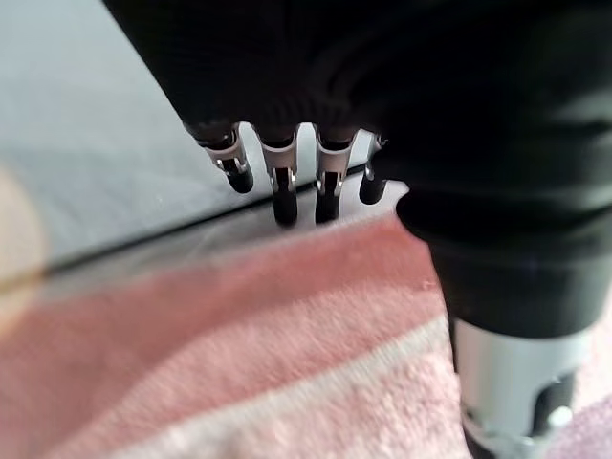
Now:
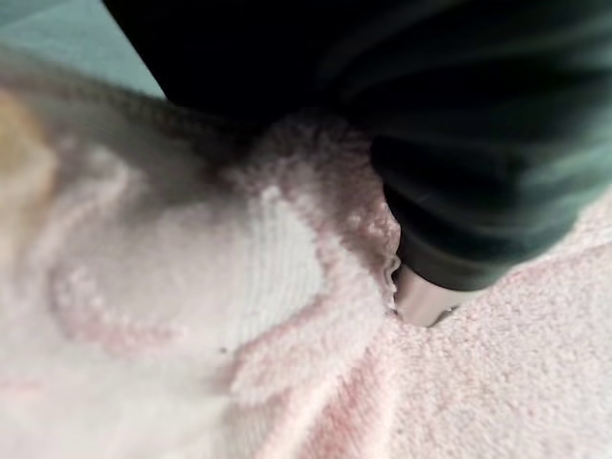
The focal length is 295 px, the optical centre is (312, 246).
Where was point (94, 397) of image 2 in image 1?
out of view
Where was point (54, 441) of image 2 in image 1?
out of view
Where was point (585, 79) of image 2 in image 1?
on the gripper
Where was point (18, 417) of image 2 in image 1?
out of view
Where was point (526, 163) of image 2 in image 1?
on the gripper
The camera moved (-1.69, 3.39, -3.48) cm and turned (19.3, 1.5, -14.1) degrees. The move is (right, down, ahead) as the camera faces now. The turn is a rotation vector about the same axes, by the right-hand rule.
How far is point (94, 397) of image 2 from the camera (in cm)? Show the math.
Same point in image 1: out of view, so can't triangulate
Depth by eye ~ 10.4 cm
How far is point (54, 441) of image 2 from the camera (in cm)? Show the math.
Same point in image 1: out of view, so can't triangulate
Depth by eye ~ 11.0 cm
